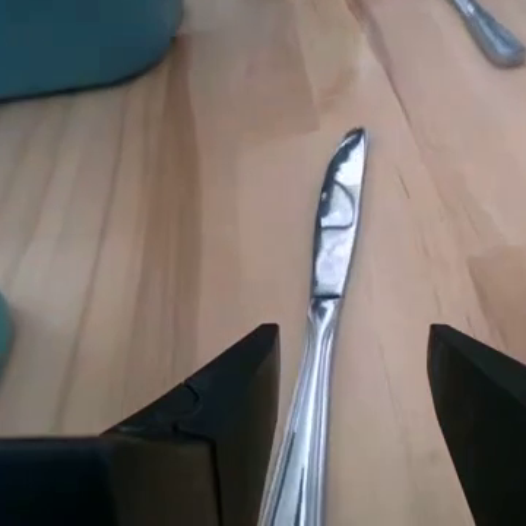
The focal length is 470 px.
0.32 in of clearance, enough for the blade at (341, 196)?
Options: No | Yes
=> No
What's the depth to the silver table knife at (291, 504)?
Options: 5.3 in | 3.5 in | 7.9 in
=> 5.3 in
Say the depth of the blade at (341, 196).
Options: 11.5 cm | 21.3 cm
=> 21.3 cm
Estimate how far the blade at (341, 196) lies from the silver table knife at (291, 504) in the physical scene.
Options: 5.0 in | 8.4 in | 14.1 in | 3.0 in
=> 5.0 in
